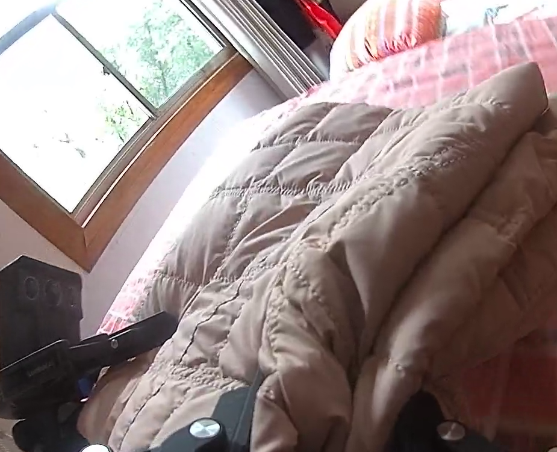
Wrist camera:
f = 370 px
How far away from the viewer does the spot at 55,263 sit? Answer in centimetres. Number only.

130.2

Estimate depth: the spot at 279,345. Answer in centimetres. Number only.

8.2

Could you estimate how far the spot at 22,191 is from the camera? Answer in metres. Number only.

1.251

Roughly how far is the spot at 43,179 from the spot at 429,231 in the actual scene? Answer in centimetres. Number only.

168.8

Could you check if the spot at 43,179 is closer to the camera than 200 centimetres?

Yes.

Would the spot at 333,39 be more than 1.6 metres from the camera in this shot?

Yes.

